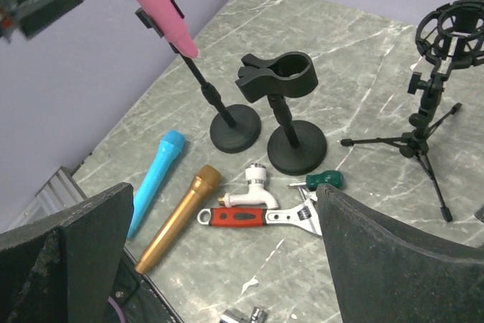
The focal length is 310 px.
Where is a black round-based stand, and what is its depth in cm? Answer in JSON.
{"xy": [234, 139], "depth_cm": 62.5}
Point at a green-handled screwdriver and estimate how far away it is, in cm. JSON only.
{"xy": [325, 175], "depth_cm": 51.7}
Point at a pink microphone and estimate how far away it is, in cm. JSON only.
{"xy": [175, 26], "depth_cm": 37.0}
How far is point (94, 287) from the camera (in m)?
0.110
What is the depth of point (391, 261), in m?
0.075
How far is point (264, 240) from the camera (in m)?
0.534
